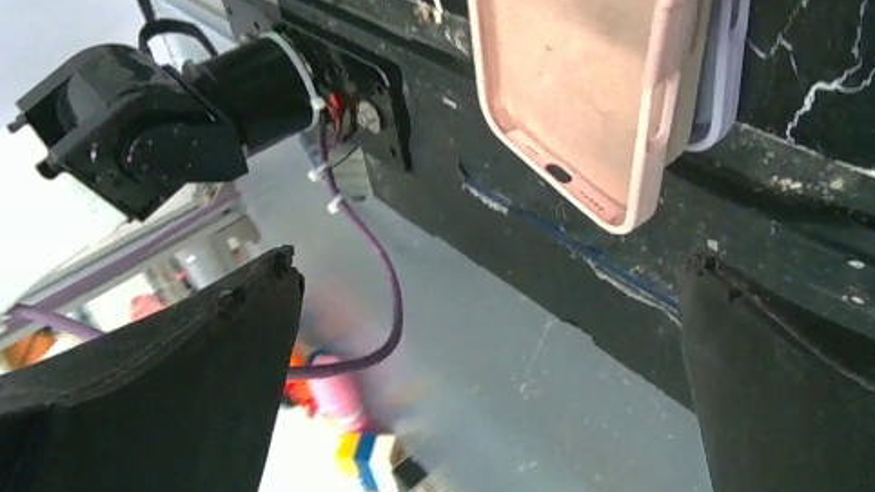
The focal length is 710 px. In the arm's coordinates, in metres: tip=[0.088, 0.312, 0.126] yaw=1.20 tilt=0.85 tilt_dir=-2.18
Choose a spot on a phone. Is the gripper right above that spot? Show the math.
Phone: at (734, 4)
Going straight down, the gripper lands at: (767, 83)
Offset right in the image ≈ -0.010 m
Offset up in the image ≈ 0.025 m
Image right, in the arm's axes = (cos(yaw), sin(yaw)) = (cos(1.20), sin(1.20)) = (0.362, 0.932)
Image up, in the arm's axes = (-sin(yaw), cos(yaw)) = (-0.932, 0.362)
Move = offset right × image right + offset up × image up = -0.010 × (0.362, 0.932) + 0.025 × (-0.932, 0.362) = (-0.027, 0.000) m
Goal = tip + move = (0.088, 0.312) + (-0.027, 0.000) = (0.061, 0.312) m
Distance to move = √((-0.027)² + 0.000²) = 0.027 m
Lined up (within 0.02 m)? 0.027 ≥ 0.02, so no
